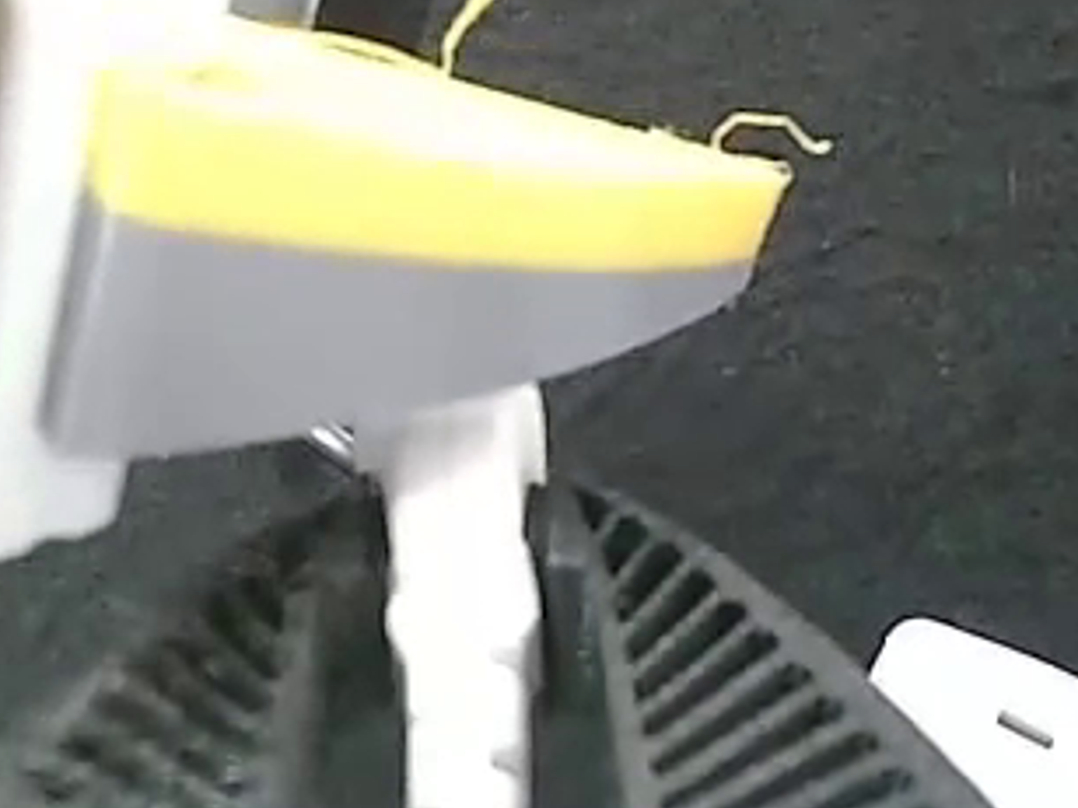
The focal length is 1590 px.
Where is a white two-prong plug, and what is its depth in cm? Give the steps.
Location: (467, 627)
Edge pixels: (393, 652), (540, 652)
Span in pixels = 540 - 393 = 147 px
True span ≈ 1.1 cm
Distance from the camera = focal length · true span / span in pixels = 1590 · 1.1 / 147 = 11.9 cm
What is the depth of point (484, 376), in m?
0.113
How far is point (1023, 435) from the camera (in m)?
0.220
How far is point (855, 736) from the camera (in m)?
0.098
